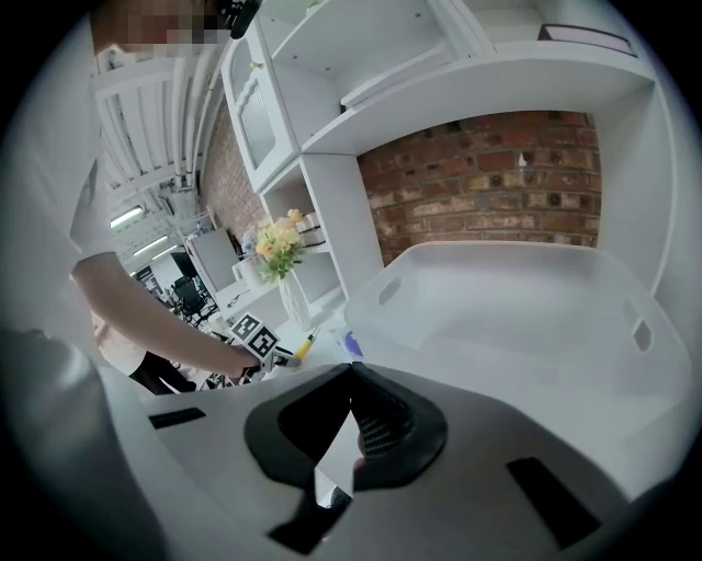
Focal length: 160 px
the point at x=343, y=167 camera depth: 44 cm
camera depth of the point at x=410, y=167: 46 cm
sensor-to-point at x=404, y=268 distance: 29 cm
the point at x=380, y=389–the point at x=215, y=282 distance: 261 cm
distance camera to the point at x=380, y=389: 7 cm
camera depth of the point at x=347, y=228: 47 cm
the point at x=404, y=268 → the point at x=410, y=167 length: 41 cm
